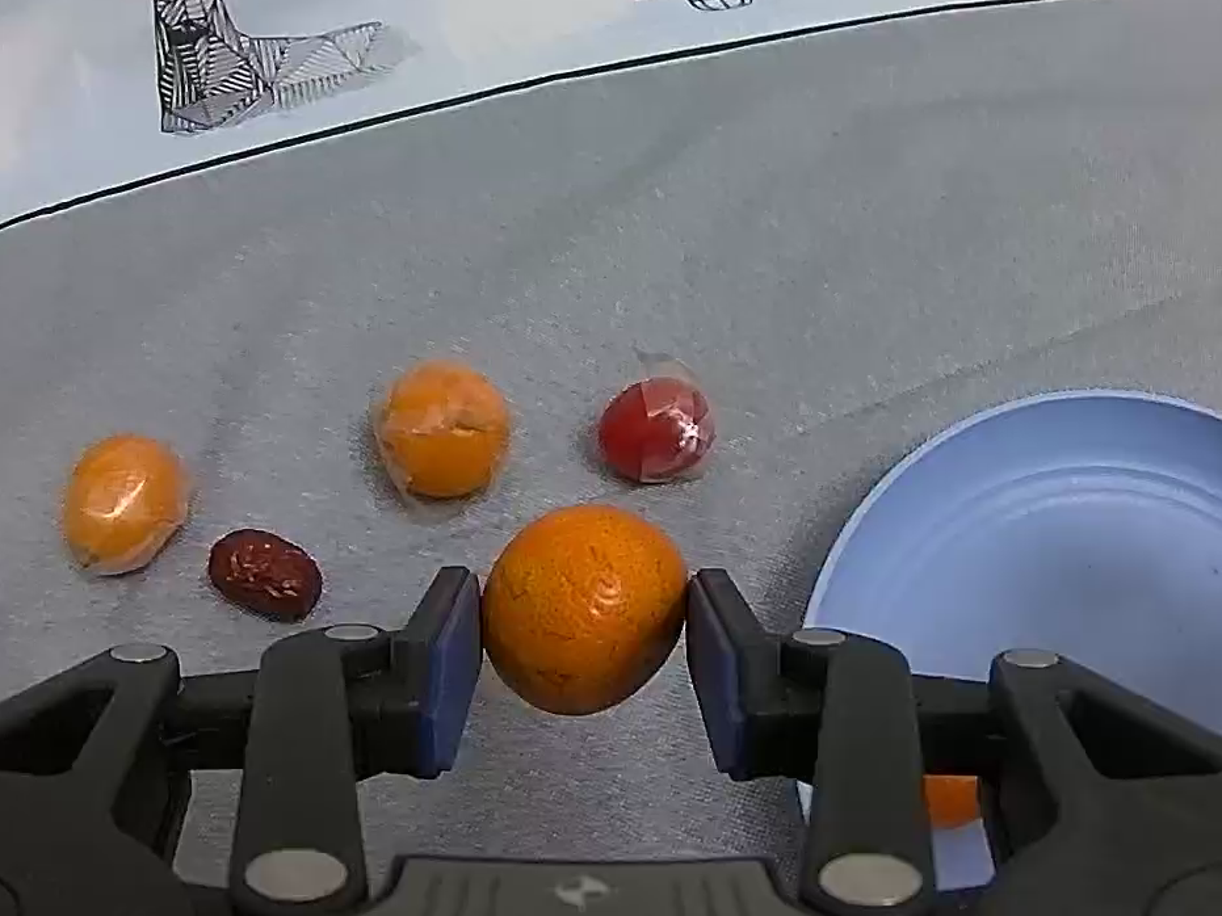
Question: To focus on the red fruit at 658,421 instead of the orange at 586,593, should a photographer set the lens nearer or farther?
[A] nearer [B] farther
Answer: B

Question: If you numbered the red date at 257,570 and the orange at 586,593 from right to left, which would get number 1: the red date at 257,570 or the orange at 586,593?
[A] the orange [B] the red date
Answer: A

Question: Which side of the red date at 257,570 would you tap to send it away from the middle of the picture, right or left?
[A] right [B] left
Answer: A

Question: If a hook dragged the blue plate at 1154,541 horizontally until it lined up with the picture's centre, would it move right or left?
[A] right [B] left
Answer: B

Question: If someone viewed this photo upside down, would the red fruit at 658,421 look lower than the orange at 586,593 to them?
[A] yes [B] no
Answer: A

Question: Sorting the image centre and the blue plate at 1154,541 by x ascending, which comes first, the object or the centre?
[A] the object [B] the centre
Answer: B

